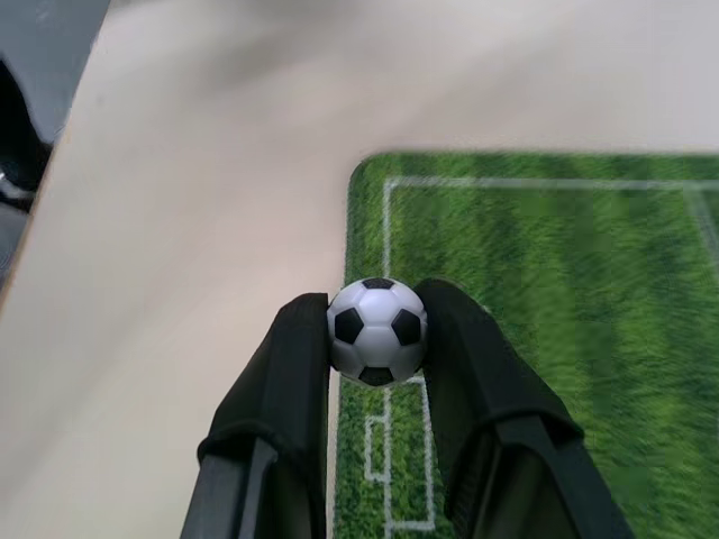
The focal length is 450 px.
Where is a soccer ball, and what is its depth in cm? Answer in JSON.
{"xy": [378, 330], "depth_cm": 8.2}
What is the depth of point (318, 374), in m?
0.069
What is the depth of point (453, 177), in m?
0.163
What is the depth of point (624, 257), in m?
0.151
